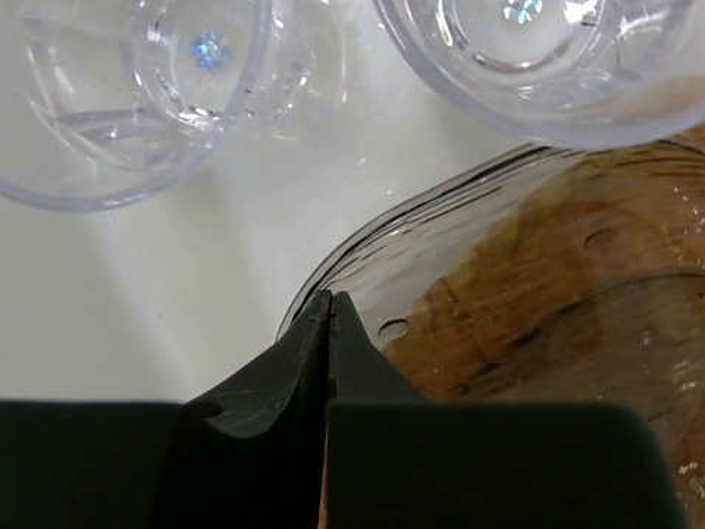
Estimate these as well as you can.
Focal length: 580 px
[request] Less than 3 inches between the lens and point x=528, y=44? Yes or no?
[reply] No
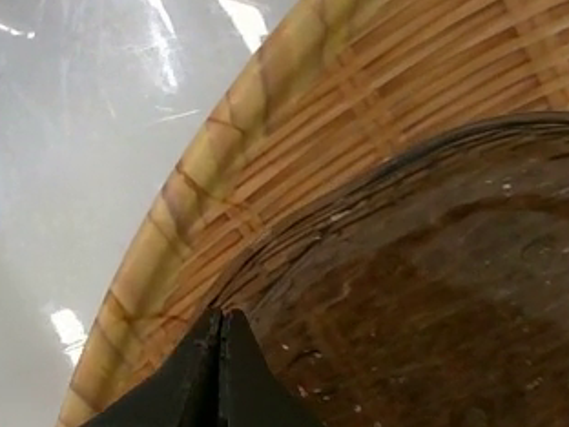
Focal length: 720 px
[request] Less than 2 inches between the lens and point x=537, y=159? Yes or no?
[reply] No
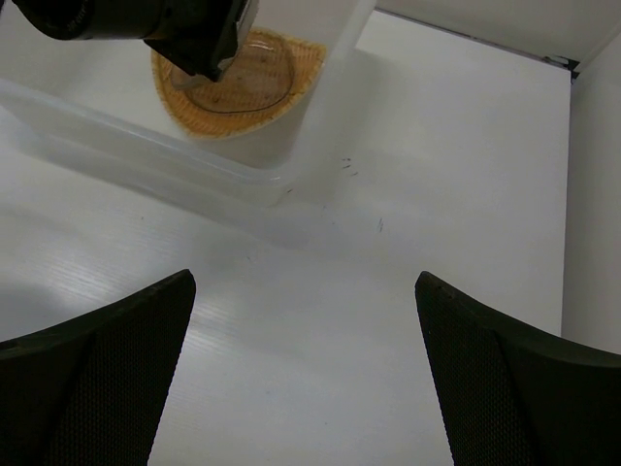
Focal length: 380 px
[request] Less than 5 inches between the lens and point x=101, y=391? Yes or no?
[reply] Yes
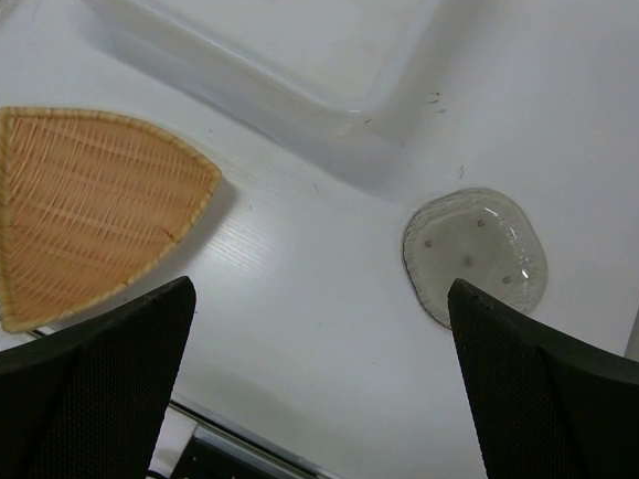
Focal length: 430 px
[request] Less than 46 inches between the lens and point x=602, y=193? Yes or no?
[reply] Yes
